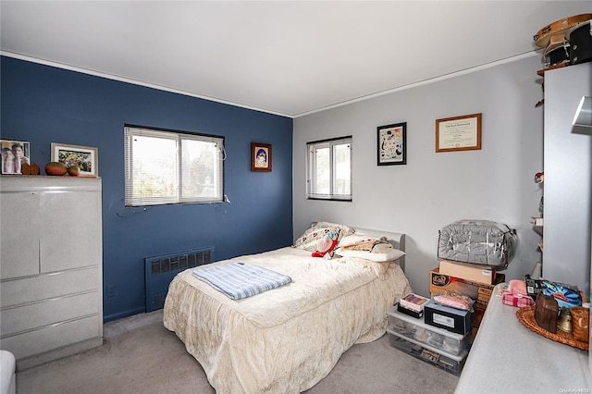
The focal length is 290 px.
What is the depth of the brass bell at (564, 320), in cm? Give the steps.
Opposite edges: (563, 307), (565, 332)
Real span ≈ 10.9 cm
Span in the image = sqrt((565 - 563)^2 + (332 - 307)^2) = 25 px
Depth = focal length * real span / span in the image = 290 * 10.9 / 25 = 126.4 cm
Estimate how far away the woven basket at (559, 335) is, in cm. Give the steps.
Opposite edges: (521, 307), (584, 350)
Real span ≈ 33.2 cm
Span in the image = sqrt((584 - 521)^2 + (350 - 307)^2) = 76 px
Depth = focal length * real span / span in the image = 290 * 33.2 / 76 = 126.7 cm
